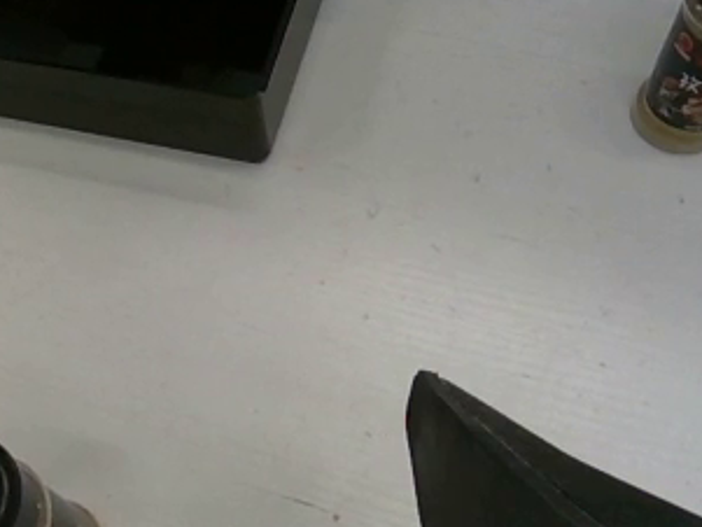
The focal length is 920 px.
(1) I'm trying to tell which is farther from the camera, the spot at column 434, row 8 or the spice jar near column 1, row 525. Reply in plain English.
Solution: Of the spot at column 434, row 8 and the spice jar near column 1, row 525, the one with the larger depth is the spot at column 434, row 8.
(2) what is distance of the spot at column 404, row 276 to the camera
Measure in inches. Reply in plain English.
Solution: The depth of the spot at column 404, row 276 is 15.4 inches.
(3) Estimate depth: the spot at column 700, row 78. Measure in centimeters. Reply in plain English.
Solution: The z-distance from the camera to the spot at column 700, row 78 is 37.3 centimeters.
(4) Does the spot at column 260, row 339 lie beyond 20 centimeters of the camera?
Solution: Yes
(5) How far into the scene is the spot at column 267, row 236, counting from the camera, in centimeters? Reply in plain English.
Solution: The z-distance from the camera to the spot at column 267, row 236 is 40.0 centimeters.
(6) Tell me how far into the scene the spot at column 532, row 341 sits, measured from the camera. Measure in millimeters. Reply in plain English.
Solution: The estimated depth of the spot at column 532, row 341 from the camera is 377 millimeters.
